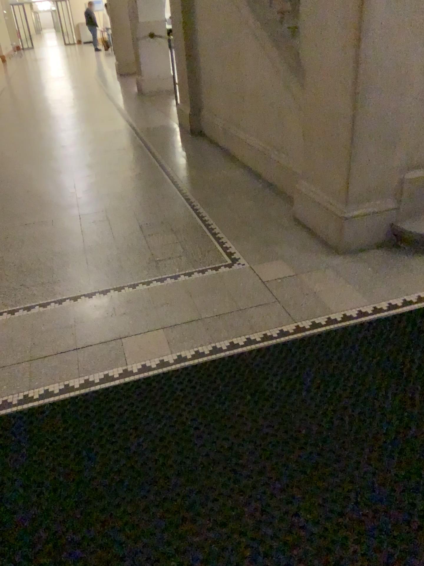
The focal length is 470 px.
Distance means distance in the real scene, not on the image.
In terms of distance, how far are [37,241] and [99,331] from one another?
1.27 m

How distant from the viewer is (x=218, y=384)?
1.86 metres

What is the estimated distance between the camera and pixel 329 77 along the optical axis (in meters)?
2.46

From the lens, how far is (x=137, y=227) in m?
3.25

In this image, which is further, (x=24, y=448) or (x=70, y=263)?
(x=70, y=263)

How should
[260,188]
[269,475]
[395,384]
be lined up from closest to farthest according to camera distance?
1. [269,475]
2. [395,384]
3. [260,188]

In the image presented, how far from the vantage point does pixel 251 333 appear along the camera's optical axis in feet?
6.95

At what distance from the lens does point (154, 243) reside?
3020 millimetres

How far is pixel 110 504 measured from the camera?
1.44 m

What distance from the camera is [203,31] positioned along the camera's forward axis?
4.76 m

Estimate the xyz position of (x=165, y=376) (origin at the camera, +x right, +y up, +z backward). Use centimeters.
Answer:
(-19, -41, -193)

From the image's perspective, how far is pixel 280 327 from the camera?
214 cm

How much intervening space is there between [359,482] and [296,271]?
1300mm

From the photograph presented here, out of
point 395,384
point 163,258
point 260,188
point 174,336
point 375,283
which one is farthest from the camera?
point 260,188

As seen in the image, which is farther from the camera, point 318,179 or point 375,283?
point 318,179

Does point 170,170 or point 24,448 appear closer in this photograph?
point 24,448

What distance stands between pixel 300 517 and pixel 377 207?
5.98 ft

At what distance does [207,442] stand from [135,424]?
0.94ft

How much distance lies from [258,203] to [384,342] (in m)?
1.75

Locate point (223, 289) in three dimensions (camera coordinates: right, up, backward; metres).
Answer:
(0.06, -0.07, -2.46)

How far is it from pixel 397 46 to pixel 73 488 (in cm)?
237

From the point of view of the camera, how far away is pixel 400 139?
2504mm

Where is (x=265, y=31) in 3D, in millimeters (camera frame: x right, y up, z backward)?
(387, 1763, -3352)
